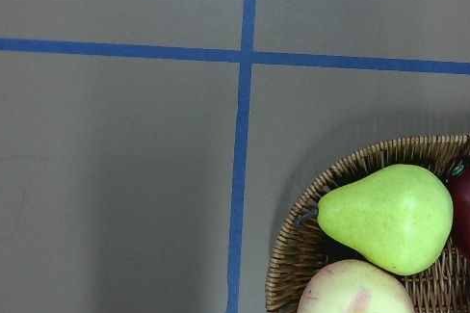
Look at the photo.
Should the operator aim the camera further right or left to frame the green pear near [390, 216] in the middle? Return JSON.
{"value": "right"}

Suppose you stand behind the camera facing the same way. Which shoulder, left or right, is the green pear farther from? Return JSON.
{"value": "left"}

